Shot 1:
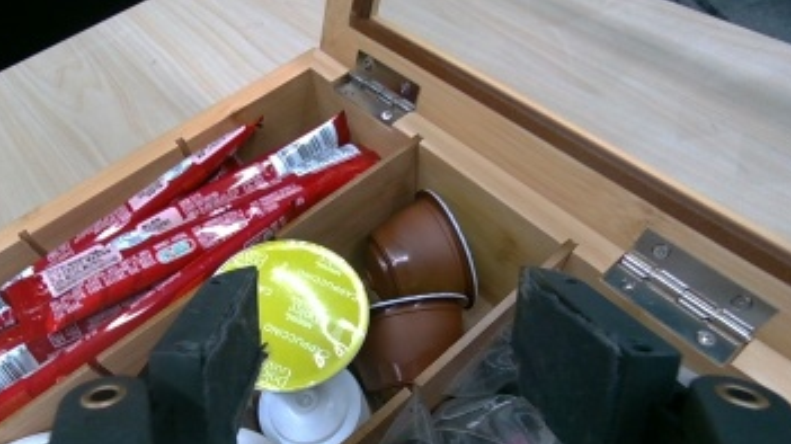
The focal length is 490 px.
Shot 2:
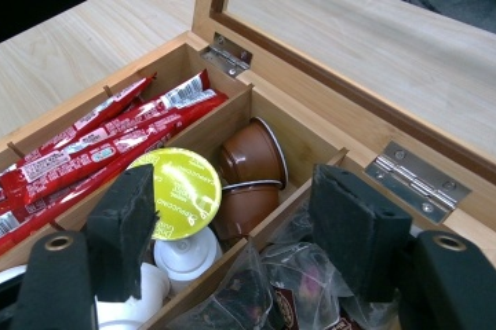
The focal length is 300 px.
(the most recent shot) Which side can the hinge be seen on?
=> right
